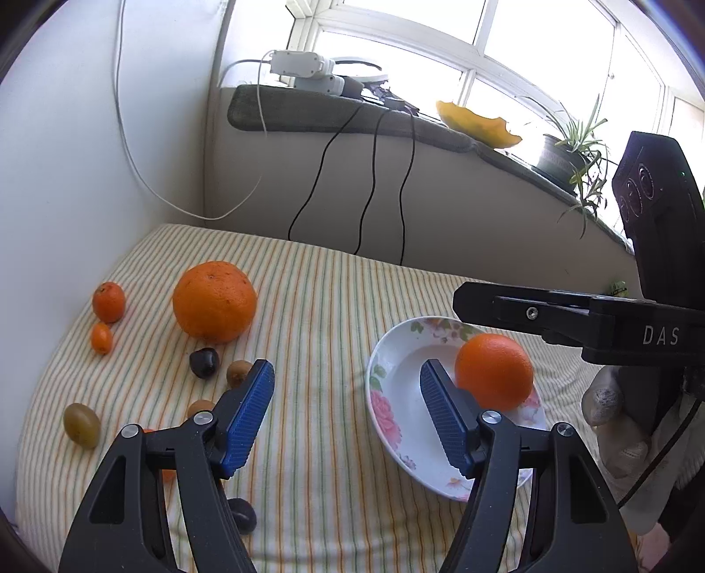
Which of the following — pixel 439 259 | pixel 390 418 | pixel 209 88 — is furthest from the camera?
pixel 439 259

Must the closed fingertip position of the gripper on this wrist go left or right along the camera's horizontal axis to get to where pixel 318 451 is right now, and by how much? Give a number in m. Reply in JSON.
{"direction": "left", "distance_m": 0.020}

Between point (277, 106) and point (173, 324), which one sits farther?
point (277, 106)

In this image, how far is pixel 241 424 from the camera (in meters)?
0.074

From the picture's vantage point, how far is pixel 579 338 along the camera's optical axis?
0.206 ft

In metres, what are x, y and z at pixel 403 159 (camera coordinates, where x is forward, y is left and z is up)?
(0.406, -0.093, 0.221)

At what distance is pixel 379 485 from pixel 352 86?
557mm

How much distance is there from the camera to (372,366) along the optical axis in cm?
19.6

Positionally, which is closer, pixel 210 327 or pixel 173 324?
pixel 210 327

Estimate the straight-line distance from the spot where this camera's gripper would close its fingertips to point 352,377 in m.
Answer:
0.101

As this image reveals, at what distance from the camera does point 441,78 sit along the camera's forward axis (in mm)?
862

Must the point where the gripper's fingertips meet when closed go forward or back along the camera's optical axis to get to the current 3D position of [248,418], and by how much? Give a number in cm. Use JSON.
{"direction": "back", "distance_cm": 5.0}

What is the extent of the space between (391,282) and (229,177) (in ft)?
1.147

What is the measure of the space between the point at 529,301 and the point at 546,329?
0.51 inches

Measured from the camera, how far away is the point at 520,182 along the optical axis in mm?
428

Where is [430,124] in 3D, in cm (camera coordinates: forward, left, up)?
(38.0, -13.9, 28.5)

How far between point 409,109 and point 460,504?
0.532 m

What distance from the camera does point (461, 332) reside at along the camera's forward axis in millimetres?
256

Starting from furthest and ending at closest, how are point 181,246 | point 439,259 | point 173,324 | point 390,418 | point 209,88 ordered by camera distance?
1. point 439,259
2. point 209,88
3. point 181,246
4. point 173,324
5. point 390,418

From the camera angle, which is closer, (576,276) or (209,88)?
(209,88)

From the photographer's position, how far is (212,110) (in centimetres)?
35.1

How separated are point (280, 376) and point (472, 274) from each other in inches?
19.95

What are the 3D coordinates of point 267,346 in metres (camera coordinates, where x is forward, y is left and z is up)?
(0.226, 0.071, -0.047)

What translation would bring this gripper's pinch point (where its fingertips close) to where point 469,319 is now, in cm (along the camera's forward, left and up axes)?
(-2.0, -5.4, 2.3)

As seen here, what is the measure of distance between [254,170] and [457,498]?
51.0 cm

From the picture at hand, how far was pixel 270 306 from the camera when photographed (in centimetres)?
26.1

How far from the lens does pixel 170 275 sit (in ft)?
0.835
